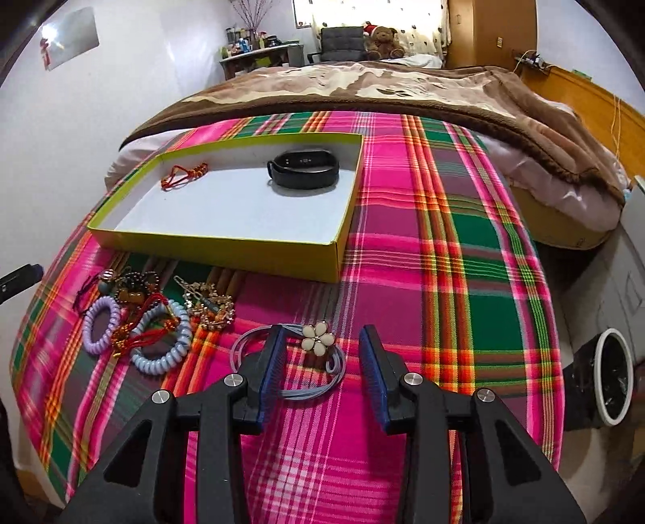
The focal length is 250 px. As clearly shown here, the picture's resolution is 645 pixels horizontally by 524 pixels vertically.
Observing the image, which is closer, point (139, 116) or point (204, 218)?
point (204, 218)

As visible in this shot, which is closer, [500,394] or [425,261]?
[500,394]

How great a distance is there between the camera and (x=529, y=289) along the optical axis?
0.127 metres

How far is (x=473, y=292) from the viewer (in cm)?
13.3

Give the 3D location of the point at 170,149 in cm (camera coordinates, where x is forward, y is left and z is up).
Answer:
(35.6, 27.6, 22.2)

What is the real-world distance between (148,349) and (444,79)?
5.084 feet

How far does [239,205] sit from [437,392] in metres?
0.200

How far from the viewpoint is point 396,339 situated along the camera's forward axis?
0.123 m

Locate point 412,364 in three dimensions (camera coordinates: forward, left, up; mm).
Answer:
(113, -46, -47)

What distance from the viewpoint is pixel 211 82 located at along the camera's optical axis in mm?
1633

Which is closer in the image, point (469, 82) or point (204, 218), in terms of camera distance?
point (204, 218)

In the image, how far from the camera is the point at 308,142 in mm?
224

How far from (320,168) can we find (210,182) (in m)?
0.121

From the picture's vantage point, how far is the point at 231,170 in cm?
24.8

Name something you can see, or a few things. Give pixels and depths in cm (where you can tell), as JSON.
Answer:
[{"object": "blue flower band", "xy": [321, 339]}, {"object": "box", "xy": [218, 246], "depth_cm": 14.0}]

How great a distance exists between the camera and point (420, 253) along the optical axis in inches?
6.10

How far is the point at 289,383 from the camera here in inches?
4.46

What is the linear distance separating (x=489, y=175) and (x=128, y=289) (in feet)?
1.138
